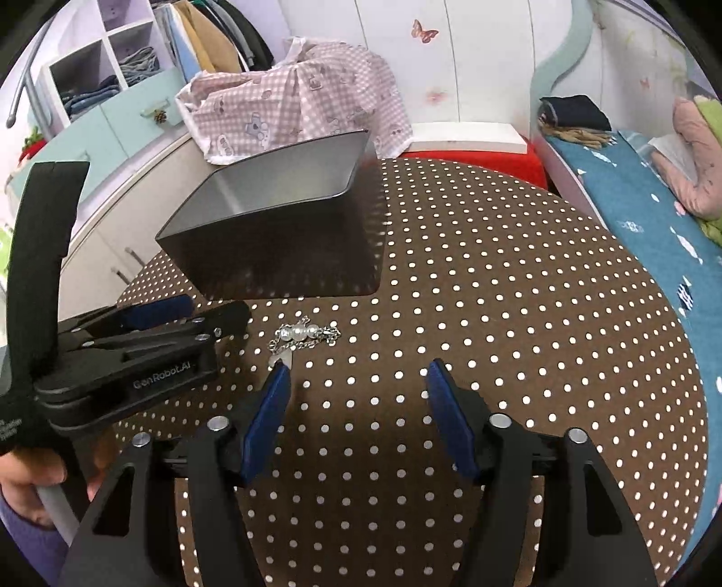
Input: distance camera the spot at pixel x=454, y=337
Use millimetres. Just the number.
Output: 137
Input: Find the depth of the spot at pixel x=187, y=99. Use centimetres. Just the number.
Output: 61.7
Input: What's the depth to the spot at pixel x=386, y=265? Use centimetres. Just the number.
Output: 17.9
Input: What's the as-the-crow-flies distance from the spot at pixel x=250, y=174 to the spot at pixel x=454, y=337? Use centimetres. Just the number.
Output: 16.4
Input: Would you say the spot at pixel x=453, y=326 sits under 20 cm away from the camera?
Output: yes
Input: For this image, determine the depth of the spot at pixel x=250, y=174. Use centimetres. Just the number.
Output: 16.7
